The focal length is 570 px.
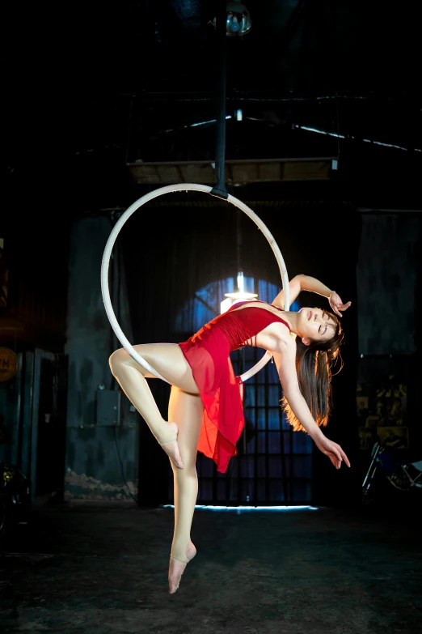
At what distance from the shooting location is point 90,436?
860 cm

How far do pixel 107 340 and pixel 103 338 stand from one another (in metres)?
0.08

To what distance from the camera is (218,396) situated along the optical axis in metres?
2.72

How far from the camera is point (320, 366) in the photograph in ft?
9.85

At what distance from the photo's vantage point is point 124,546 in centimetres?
580

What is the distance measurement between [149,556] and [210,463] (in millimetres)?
2773

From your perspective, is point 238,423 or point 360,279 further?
point 360,279

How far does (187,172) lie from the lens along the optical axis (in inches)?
243

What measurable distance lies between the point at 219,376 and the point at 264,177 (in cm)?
420

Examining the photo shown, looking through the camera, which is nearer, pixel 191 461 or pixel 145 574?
pixel 191 461

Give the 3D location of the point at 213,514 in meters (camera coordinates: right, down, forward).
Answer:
(0.03, 2.61, 7.51)

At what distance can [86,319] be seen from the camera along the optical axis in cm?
891

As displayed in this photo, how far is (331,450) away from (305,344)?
595mm

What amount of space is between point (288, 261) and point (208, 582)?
485 centimetres

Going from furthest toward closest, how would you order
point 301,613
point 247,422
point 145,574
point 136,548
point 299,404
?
1. point 247,422
2. point 136,548
3. point 145,574
4. point 301,613
5. point 299,404

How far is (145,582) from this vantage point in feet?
14.9

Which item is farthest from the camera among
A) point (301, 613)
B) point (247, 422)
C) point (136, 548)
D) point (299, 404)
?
point (247, 422)

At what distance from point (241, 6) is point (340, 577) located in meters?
4.93

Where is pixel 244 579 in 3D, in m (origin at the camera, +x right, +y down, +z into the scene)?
(0.28, 2.15, 4.66)

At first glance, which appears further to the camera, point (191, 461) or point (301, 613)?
point (301, 613)

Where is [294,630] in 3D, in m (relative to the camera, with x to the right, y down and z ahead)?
(0.53, 1.97, 3.58)

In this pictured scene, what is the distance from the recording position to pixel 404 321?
28.0 ft

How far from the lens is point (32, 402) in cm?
813
